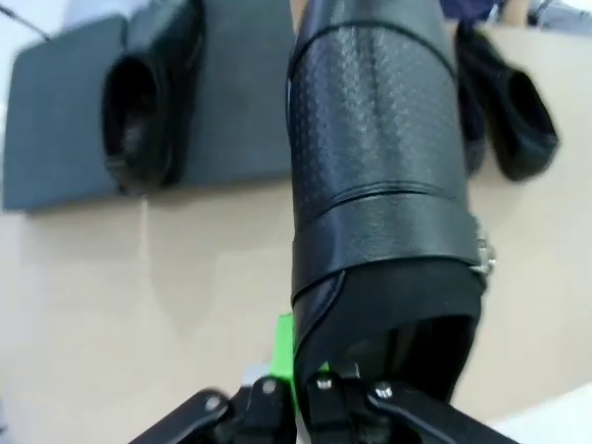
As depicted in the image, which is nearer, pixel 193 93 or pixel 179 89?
pixel 179 89

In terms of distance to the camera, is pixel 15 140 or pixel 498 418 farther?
pixel 15 140

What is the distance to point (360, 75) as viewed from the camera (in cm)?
12.2

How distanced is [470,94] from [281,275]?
0.314 metres

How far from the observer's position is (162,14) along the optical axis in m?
0.348

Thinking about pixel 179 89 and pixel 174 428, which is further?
pixel 179 89

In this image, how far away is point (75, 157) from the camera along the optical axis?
0.401 meters

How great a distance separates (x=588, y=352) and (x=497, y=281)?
7.55 inches

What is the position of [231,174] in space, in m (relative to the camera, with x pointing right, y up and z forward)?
(-0.070, 0.052, 0.396)

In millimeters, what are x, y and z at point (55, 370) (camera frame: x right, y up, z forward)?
(-332, -200, 404)

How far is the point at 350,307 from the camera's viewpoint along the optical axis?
105 mm

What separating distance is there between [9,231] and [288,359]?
56.8 centimetres

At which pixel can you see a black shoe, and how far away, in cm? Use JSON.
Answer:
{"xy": [377, 167], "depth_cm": 11.4}

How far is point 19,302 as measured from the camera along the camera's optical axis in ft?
1.415

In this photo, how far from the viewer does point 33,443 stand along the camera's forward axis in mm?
373

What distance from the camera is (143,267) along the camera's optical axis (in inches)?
17.25

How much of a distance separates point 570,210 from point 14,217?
843 millimetres

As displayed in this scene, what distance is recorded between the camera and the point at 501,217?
434 millimetres
